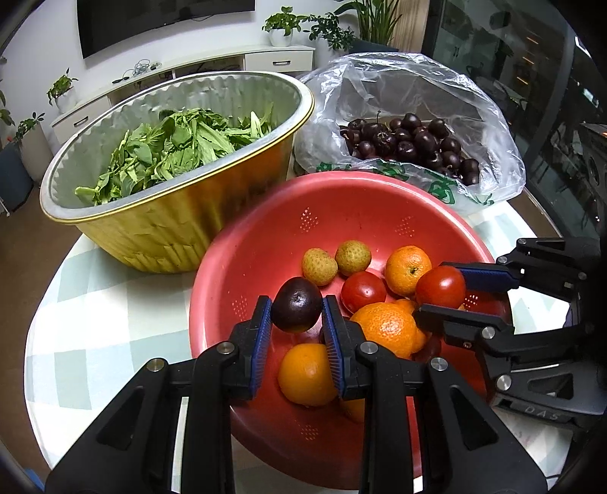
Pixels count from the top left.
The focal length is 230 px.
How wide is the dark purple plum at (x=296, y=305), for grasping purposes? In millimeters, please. About 24 millimeters, judging by the image.
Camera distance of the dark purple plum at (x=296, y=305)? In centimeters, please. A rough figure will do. Roughly 11 centimeters.
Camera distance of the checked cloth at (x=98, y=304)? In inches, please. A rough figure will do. Its depth is about 6 inches.
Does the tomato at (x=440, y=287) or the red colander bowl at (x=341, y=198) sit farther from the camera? The red colander bowl is the more distant one.
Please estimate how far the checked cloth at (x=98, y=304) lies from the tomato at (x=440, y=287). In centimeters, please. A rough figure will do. The distance is about 26 centimeters.
